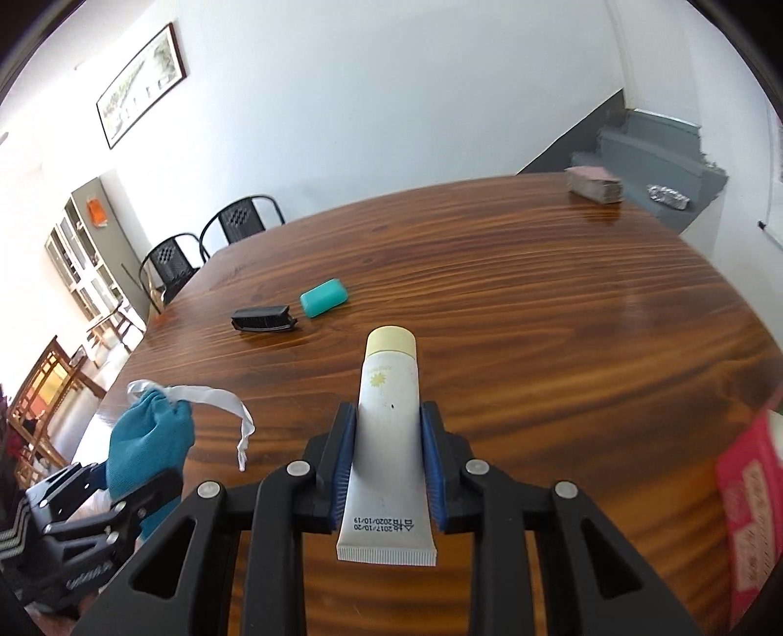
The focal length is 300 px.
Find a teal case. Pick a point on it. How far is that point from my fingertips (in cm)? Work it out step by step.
Where the fingertips would meet: pixel (386, 419), depth ≈ 12.9 cm
Teal case: pixel (316, 301), depth ≈ 33.5 cm
Forward = object depth - fingertip depth = 33.5 - 12.9 = 20.6 cm
Right of the fingertips ≈ -7.7 cm
Down from the fingertips ≈ -7.5 cm
Total distance = sqrt(forward^2 + right^2 + down^2) = sqrt(20.6^2 + (-7.7)^2 + (-7.5)^2) = 23.2 cm
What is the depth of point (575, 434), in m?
0.166
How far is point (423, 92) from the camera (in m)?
1.261
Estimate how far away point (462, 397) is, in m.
0.216
